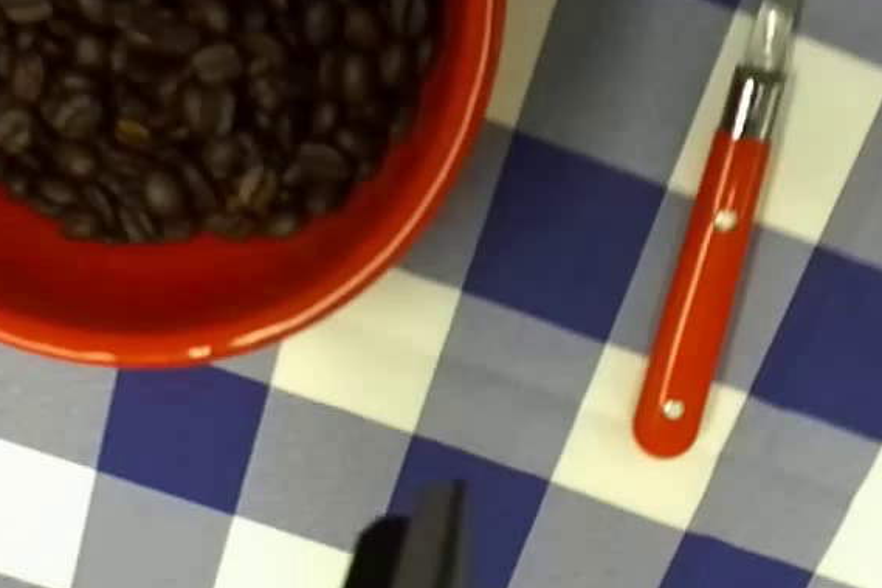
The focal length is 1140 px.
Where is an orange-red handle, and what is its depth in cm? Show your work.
Position in the image: (695, 317)
Edge pixels: (658, 454), (744, 138)
Apparent span = √((744 - 658)² + (454 - 138)²) = 327 px
Real span ≈ 8.6 cm
Distance = focal length · real span / apparent span = 1140 · 8.6 / 327 = 30.0 cm
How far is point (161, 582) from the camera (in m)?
0.336
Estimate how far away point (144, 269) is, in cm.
26.6
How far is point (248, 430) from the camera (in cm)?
31.4
